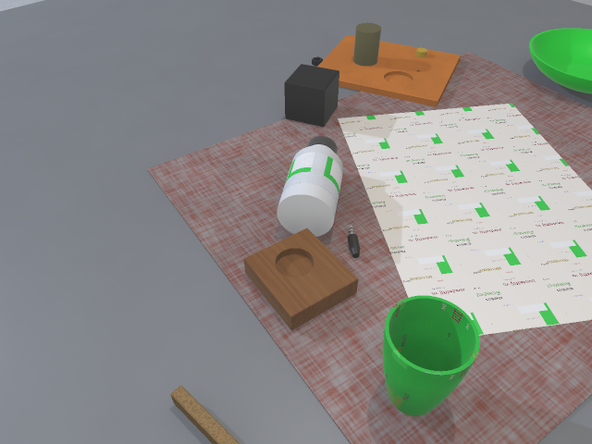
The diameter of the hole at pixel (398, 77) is 3.6cm.
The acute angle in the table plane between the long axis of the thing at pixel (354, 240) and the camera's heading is 2°.
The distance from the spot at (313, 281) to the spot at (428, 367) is 9.9cm.
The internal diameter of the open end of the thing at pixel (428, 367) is 4.7cm.
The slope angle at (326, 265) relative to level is 0°.
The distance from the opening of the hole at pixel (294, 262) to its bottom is 0.7cm.
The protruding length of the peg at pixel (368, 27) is 4.3cm.
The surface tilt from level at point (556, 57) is 28°.
